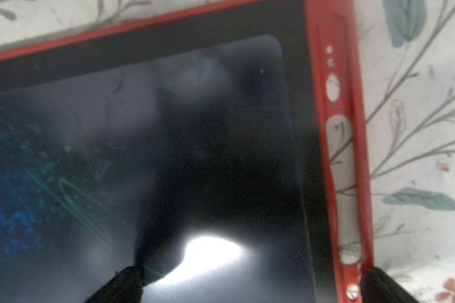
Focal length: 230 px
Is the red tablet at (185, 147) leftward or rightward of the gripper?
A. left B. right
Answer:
A
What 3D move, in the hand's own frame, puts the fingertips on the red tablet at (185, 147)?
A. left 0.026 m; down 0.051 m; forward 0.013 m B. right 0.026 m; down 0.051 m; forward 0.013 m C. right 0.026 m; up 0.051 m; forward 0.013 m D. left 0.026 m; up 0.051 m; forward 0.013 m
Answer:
D
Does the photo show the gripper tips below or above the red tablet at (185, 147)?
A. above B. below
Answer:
B
